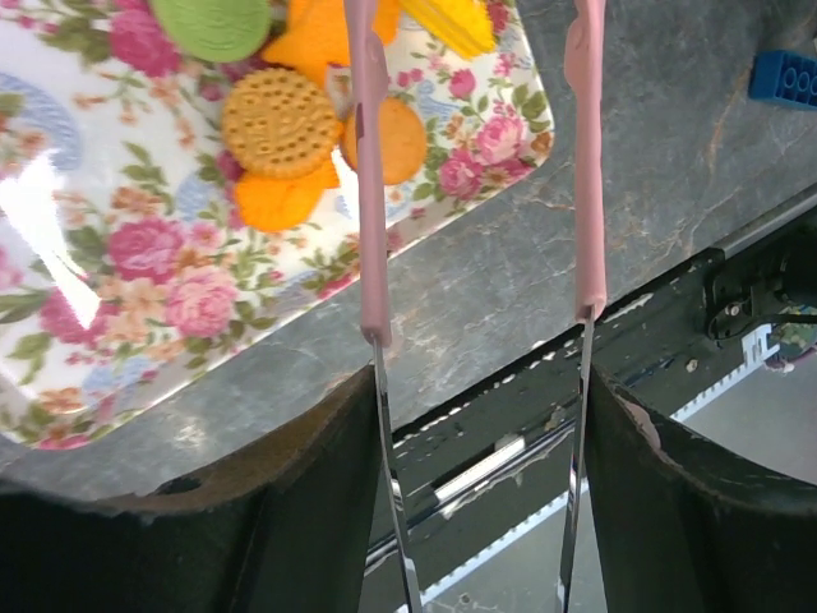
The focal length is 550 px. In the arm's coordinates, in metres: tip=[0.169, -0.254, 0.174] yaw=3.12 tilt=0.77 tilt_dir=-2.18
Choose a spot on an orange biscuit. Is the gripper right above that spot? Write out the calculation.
Orange biscuit: at (278, 120)
Where the gripper would land: (340, 277)
Gap right in the picture ≈ -0.025 m
Gap up in the picture ≈ 0.073 m
Picture right, in the arm's axes = (cos(yaw), sin(yaw)) = (cos(3.12), sin(3.12)) = (-1.000, 0.022)
Picture up, in the arm's axes = (-sin(yaw), cos(yaw)) = (-0.022, -1.000)
Move = gap right × picture right + gap up × picture up = -0.025 × (-1.000, 0.022) + 0.073 × (-0.022, -1.000) = (0.023, -0.074) m
New position = tip + move = (0.169, -0.254) + (0.023, -0.074) = (0.192, -0.328) m
Distance to move = √(0.023² + (-0.074)²) = 0.077 m
Lined up (within 0.02 m)? 0.077 ≥ 0.02, so no
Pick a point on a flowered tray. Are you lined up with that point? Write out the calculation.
Flowered tray: at (112, 286)
Where the gripper would land: (340, 277)
Gap right in the picture ≈ -0.097 m
Gap up in the picture ≈ 0.005 m
Picture right, in the arm's axes = (cos(yaw), sin(yaw)) = (cos(3.12), sin(3.12)) = (-1.000, 0.022)
Picture up, in the arm's axes = (-sin(yaw), cos(yaw)) = (-0.022, -1.000)
Move = gap right × picture right + gap up × picture up = -0.097 × (-1.000, 0.022) + 0.005 × (-0.022, -1.000) = (0.097, -0.007) m
New position = tip + move = (0.169, -0.254) + (0.097, -0.007) = (0.266, -0.261) m
Distance to move = √(0.097² + (-0.007)²) = 0.097 m
Lined up (within 0.02 m)? 0.097 ≥ 0.02, so no
